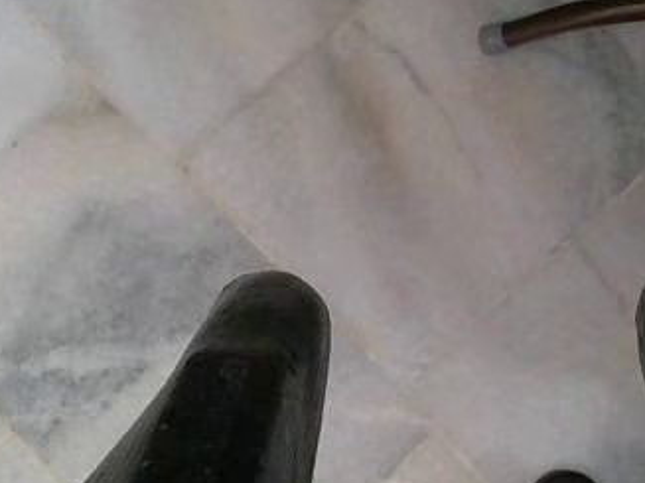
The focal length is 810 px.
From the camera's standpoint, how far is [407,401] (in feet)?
2.115

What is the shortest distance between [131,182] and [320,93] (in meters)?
0.178

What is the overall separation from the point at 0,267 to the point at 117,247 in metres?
0.100

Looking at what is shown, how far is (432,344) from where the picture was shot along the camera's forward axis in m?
0.650

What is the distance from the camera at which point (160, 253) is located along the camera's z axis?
698mm

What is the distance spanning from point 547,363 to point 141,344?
13.15 inches

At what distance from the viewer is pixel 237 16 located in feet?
2.397

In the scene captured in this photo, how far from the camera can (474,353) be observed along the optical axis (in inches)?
25.35

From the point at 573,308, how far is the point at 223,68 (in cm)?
36.4

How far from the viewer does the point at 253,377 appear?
0.072 m

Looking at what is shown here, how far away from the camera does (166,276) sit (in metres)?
0.693

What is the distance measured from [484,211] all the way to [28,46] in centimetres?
42.5

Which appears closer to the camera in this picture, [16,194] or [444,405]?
[444,405]

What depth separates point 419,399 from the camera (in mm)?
644

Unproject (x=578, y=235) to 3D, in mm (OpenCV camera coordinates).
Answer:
(214, -5, 651)

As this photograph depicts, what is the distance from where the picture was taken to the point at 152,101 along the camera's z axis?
2.378 feet

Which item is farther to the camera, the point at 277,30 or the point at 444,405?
the point at 277,30

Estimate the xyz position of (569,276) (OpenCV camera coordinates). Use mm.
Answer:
(204, 29, 645)

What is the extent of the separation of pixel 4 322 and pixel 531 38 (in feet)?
1.626

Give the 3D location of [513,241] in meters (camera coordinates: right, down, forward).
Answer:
(0.160, 0.000, 0.657)

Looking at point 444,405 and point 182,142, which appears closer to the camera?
point 444,405
